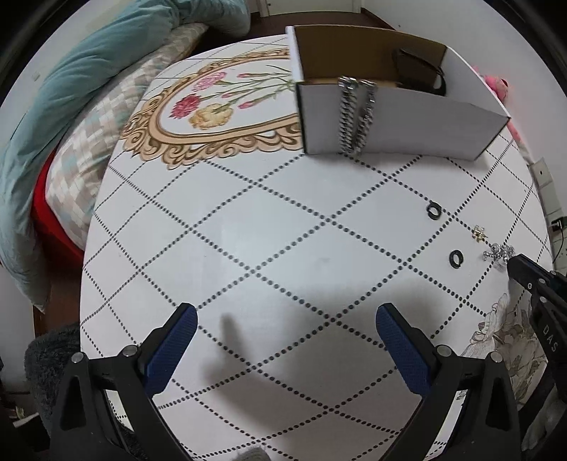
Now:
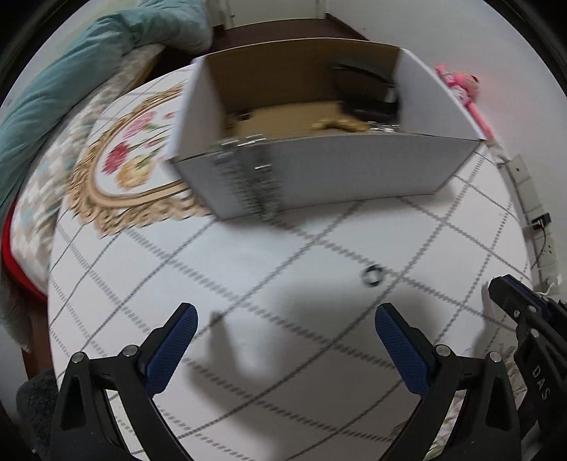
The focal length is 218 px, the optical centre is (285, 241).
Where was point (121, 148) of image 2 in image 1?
[191, 98]
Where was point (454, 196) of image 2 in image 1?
[488, 167]
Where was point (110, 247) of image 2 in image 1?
[180, 177]
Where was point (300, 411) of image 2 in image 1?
[376, 333]
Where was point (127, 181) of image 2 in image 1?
[203, 123]
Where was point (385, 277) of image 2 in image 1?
[442, 214]
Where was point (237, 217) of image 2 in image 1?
[323, 154]
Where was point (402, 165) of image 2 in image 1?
[454, 127]
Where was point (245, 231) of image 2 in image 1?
[331, 164]
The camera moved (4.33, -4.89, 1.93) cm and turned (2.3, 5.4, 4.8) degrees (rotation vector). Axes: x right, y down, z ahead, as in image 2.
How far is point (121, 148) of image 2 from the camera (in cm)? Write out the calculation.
In image 1: (191, 98)
Lens distortion: too large to triangulate
Estimated depth ≈ 18.9 cm
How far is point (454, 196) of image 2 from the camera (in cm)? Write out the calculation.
In image 1: (488, 167)
Lens distortion: too large to triangulate
Estimated depth ≈ 14.5 cm
